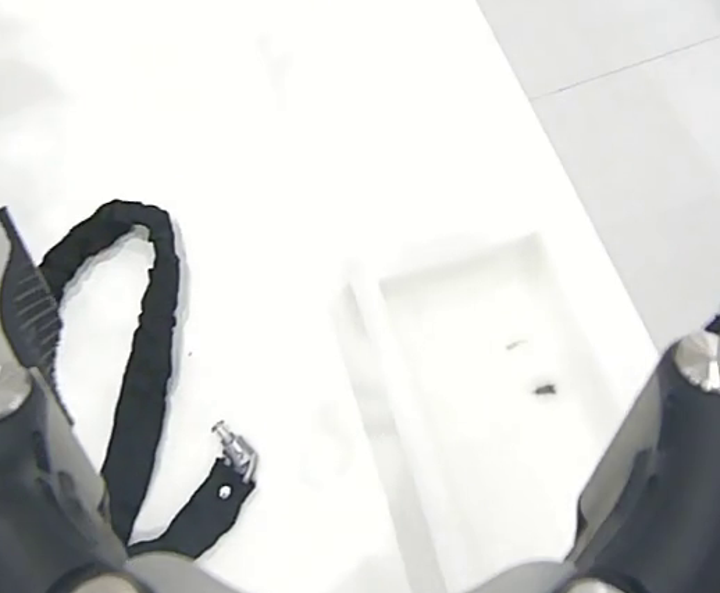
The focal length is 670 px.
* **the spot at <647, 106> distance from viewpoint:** 1141 millimeters
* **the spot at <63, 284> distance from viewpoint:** 529 millimeters
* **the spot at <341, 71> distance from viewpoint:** 563 millimeters
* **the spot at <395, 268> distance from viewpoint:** 479 millimeters
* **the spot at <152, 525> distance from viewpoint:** 498 millimeters
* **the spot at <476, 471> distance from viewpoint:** 474 millimeters
